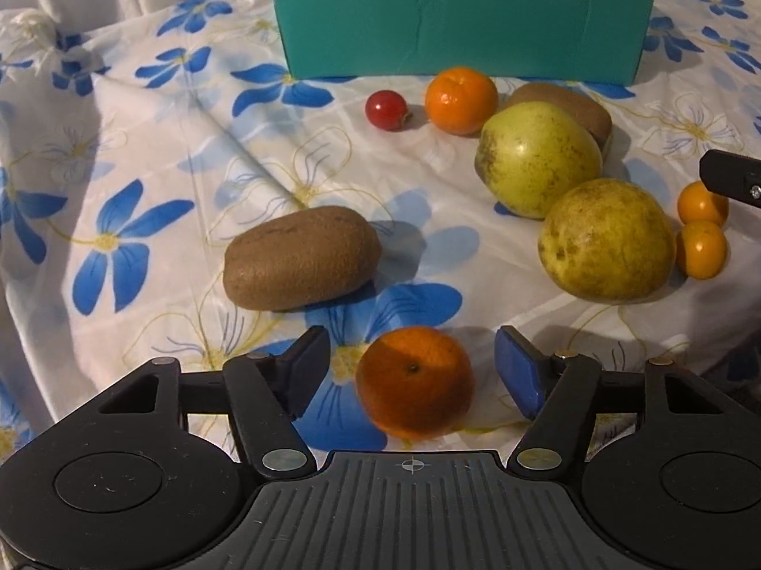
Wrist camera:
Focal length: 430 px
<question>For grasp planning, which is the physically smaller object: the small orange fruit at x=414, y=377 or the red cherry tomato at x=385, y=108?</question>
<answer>the red cherry tomato</answer>
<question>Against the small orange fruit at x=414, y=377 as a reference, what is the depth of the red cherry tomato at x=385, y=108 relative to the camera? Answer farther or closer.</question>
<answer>farther</answer>
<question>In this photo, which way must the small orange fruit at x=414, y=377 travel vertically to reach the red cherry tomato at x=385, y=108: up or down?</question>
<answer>up</answer>
